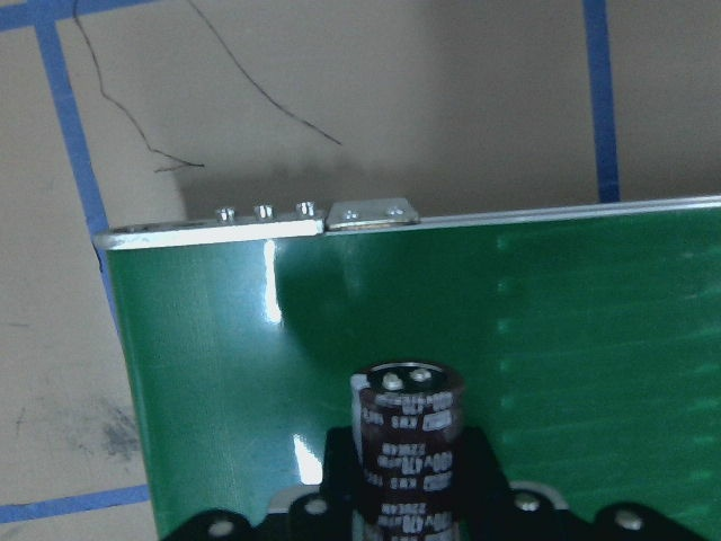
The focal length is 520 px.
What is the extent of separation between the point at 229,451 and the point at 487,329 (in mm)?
109

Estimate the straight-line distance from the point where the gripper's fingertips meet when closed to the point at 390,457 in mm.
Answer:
26

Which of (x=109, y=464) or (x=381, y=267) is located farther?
(x=109, y=464)

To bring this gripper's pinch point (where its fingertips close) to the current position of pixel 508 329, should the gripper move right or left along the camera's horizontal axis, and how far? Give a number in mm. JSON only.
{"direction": "right", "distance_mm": 41}

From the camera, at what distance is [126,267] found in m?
0.183

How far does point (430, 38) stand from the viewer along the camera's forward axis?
23.3cm

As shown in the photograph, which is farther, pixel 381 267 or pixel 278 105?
pixel 278 105

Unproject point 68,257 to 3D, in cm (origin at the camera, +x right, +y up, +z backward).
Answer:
(-14.5, 0.6, -25.4)

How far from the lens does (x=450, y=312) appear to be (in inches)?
7.48

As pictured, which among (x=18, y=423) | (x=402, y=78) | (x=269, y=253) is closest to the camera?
(x=269, y=253)

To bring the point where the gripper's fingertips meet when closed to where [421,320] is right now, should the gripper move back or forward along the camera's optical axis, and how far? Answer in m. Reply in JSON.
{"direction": "forward", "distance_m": 0.030}

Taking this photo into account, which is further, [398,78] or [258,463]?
[398,78]

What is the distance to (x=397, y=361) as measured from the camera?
0.160 meters

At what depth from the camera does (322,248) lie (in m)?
0.184

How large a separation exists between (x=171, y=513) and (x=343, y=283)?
116 millimetres

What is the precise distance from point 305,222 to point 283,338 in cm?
4.4

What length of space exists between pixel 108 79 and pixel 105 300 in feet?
0.344

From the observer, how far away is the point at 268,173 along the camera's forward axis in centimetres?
24.5

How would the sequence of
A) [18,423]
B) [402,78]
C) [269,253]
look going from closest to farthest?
[269,253], [402,78], [18,423]

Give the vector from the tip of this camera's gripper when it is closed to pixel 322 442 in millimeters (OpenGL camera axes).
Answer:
(-28, -8, -40)

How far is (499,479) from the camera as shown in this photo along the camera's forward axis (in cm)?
12.5

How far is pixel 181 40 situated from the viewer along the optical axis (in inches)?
9.17

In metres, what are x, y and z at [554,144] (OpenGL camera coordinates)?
(0.088, 0.058, -0.242)

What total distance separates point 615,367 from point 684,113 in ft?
0.423

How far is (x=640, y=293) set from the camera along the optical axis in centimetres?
19.0

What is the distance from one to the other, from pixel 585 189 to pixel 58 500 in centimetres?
31.9

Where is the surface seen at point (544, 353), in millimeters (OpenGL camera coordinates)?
(67, -31, -194)
